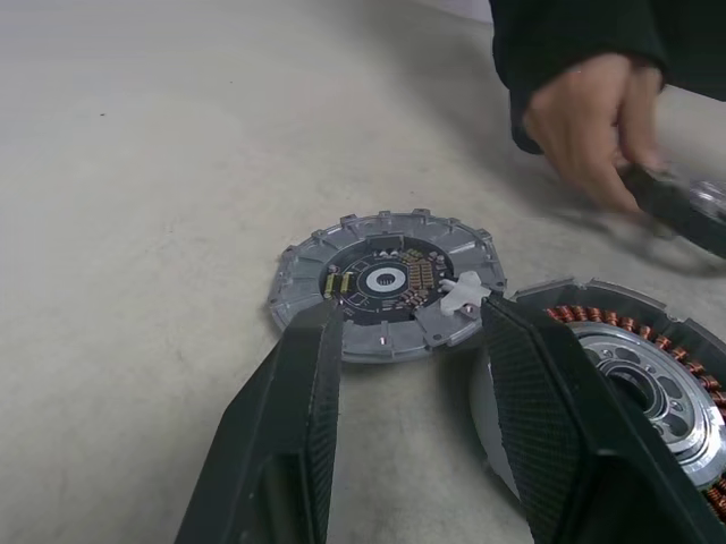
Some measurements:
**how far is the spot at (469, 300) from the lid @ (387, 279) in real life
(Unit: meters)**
0.033 m

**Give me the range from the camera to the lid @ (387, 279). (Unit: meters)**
0.160 m

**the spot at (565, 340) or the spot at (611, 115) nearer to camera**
the spot at (565, 340)

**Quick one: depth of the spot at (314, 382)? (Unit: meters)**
0.069 m

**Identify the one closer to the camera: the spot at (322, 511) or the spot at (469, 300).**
the spot at (322, 511)

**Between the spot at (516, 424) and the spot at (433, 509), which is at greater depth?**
the spot at (433, 509)

